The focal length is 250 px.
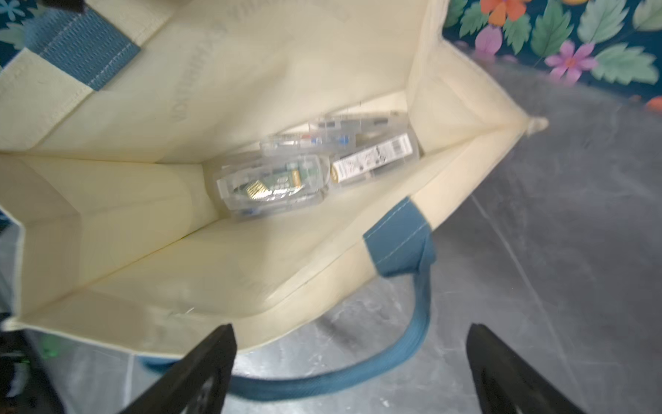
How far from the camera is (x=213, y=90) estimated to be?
0.708 ft

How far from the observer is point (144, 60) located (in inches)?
6.41

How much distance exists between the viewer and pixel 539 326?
261mm

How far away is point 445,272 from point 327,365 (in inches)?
6.77

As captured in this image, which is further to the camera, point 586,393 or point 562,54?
point 562,54

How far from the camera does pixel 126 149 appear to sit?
225 millimetres

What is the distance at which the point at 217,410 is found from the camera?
0.294 ft

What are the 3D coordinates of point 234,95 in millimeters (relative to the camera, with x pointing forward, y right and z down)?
(233, -89, -97)

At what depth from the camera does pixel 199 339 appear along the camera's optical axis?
0.160m

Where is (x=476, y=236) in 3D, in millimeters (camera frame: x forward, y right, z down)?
(305, 184, 35)

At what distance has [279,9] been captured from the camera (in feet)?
0.578

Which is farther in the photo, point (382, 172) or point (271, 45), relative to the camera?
point (382, 172)

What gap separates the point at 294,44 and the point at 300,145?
11.7cm

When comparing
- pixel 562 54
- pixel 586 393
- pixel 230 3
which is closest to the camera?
pixel 230 3

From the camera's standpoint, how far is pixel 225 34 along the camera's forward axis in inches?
6.91

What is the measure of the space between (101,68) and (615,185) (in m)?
0.513

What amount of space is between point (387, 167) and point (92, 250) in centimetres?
27.3

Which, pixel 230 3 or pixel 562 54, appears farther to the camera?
pixel 562 54

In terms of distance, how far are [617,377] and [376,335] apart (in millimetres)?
235

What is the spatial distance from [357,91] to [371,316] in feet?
0.820

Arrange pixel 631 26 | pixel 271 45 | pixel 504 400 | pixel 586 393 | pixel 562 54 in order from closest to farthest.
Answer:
pixel 504 400 < pixel 271 45 < pixel 586 393 < pixel 631 26 < pixel 562 54

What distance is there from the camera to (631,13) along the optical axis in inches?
10.32

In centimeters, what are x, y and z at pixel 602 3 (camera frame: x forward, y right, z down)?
(27.1, 32.7, -22.9)
